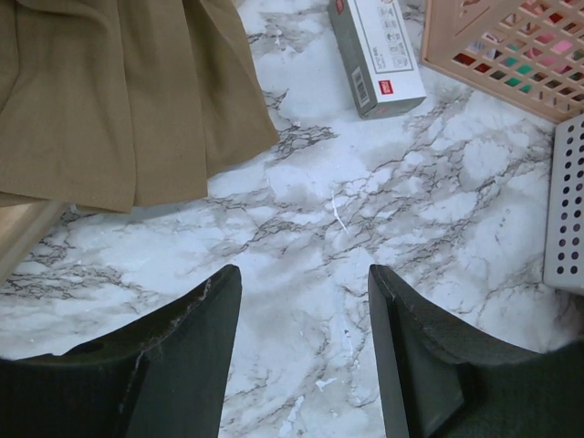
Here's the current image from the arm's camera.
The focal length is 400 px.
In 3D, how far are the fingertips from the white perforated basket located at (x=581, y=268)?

347 millimetres

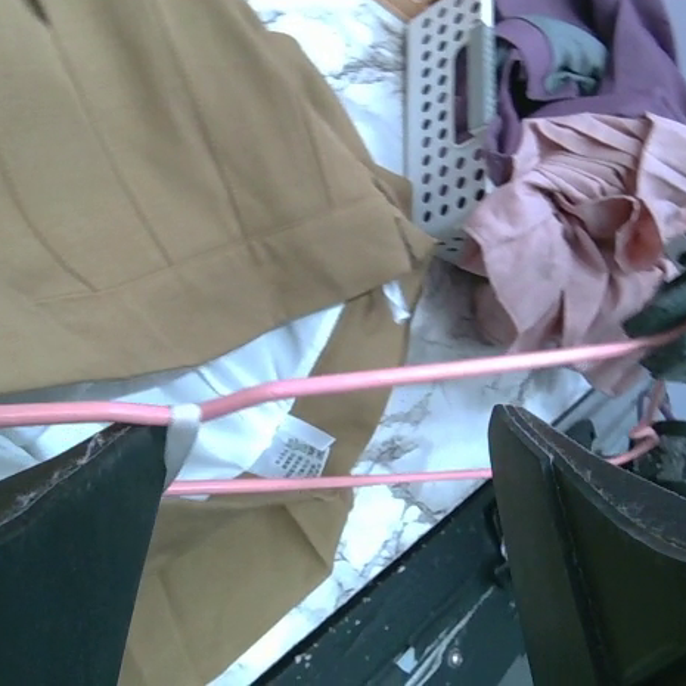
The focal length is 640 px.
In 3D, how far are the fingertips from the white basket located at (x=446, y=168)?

331 millimetres

